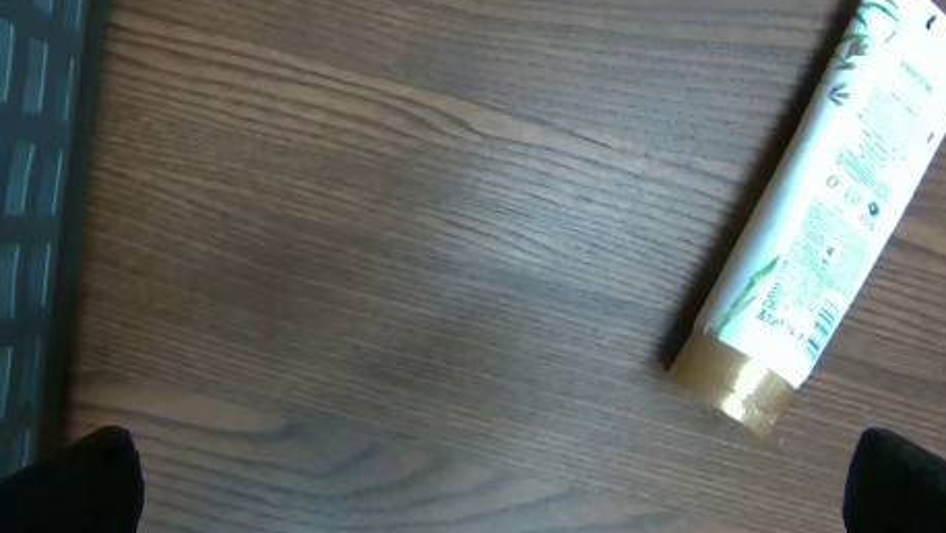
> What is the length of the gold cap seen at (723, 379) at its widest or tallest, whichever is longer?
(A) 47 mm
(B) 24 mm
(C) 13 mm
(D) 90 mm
A
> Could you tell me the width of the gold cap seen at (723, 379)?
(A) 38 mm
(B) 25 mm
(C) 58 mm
B
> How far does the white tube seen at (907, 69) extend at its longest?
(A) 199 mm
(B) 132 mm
A
